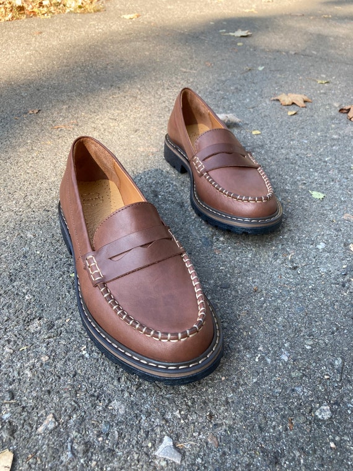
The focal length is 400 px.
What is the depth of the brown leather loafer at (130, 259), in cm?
31.5
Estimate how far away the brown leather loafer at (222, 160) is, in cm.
46.2
